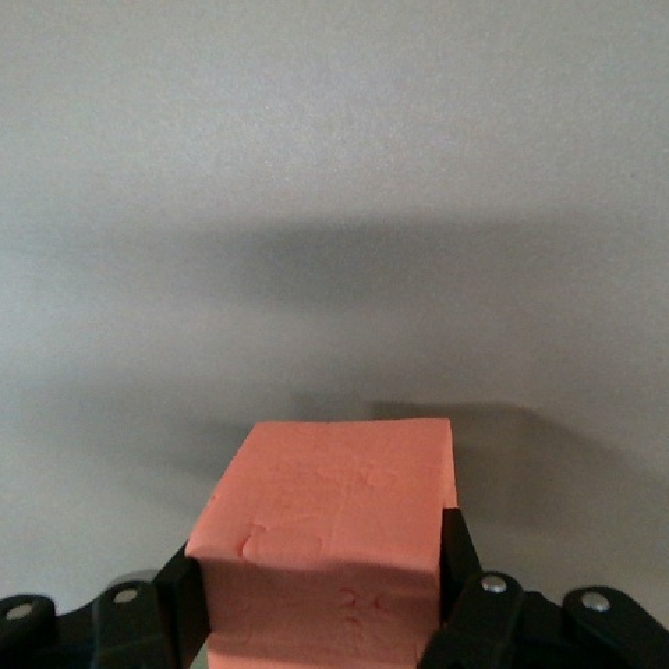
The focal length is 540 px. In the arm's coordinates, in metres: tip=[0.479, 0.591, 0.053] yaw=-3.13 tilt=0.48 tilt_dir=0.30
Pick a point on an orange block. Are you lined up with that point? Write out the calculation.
Orange block: at (332, 535)
Spot straight below the gripper: (334, 533)
Error right in the picture ≈ 0.014 m
Error up in the picture ≈ 0.019 m
Picture right, in the arm's axes = (cos(yaw), sin(yaw)) = (cos(-3.13), sin(-3.13)) = (-1.000, -0.012)
Picture up, in the arm's axes = (-sin(yaw), cos(yaw)) = (0.012, -1.000)
Move = error right * picture right + error up * picture up = 0.014 * (-1.000, -0.012) + 0.019 * (0.012, -1.000) = (-0.014, -0.019) m
Target = tip + move = (0.479, 0.591) + (-0.014, -0.019) = (0.465, 0.572) m
Length of the move = sqrt((-0.014)^2 + (-0.019)^2) = 0.024 m
Lined up (within 0.02 m)? 0.024 >= 0.02, so no
